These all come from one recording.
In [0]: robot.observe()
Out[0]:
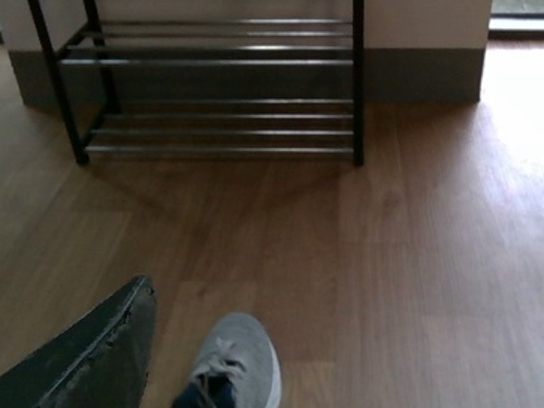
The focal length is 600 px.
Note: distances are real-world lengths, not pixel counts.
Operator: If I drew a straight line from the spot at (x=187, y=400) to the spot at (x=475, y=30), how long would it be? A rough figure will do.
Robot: About 32 inches.
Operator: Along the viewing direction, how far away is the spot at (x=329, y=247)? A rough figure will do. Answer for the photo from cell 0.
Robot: About 34 inches.
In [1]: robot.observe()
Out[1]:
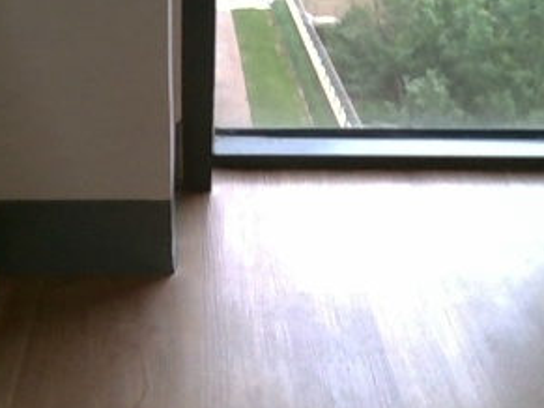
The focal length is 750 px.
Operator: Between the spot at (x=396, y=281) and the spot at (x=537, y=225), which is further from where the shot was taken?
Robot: The spot at (x=537, y=225).
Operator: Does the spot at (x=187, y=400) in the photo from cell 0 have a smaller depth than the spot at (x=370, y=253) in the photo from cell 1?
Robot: Yes.
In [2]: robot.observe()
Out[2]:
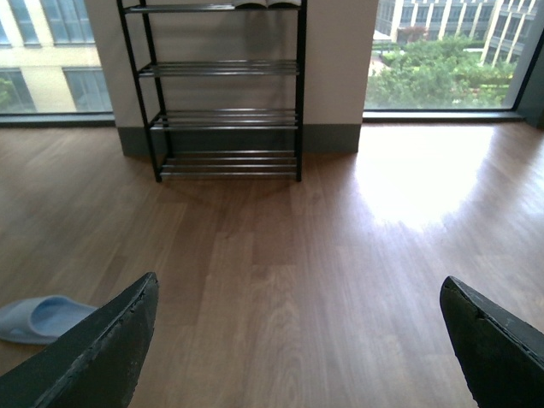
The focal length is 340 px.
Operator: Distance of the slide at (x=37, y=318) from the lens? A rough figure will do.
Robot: About 26 inches.
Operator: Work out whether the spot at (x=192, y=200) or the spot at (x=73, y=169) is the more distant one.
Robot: The spot at (x=73, y=169).
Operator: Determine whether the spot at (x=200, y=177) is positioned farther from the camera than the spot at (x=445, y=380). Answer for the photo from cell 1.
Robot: Yes.
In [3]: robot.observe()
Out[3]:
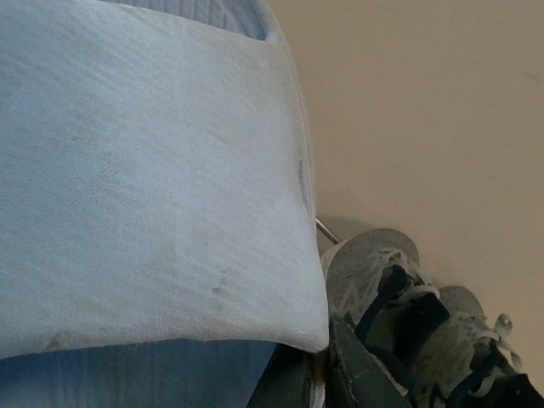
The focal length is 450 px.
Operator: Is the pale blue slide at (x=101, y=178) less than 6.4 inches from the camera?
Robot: Yes.
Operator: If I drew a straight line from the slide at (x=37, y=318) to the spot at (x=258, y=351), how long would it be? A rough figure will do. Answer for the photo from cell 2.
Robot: About 17 inches.
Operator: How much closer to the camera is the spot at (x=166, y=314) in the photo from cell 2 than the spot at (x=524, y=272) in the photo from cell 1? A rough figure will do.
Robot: 15 inches.
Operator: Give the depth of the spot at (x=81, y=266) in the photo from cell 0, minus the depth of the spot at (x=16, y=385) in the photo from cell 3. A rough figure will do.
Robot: 30 inches.
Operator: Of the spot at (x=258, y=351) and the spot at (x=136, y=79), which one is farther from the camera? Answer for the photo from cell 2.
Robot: The spot at (x=136, y=79).
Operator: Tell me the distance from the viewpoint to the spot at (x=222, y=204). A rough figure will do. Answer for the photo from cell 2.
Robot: About 43 inches.
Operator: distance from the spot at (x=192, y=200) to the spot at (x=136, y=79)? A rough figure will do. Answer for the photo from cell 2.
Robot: About 17 inches.
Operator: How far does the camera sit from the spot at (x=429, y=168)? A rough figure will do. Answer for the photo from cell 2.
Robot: About 52 inches.
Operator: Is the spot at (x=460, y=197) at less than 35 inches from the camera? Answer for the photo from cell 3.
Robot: Yes.
